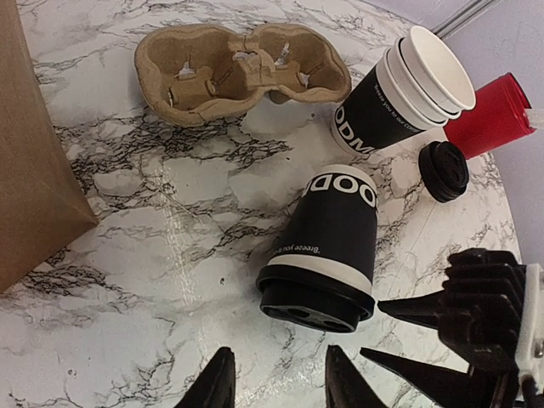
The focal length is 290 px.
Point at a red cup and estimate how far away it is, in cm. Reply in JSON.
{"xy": [489, 115], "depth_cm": 35.8}
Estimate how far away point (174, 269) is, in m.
0.208
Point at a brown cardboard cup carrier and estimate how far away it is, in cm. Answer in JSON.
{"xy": [242, 72], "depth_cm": 23.3}
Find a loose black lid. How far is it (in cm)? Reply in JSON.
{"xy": [444, 170], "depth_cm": 34.2}
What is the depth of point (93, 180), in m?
0.195
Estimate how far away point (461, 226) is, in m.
0.389
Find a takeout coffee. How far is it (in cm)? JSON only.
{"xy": [331, 238], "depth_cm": 18.2}
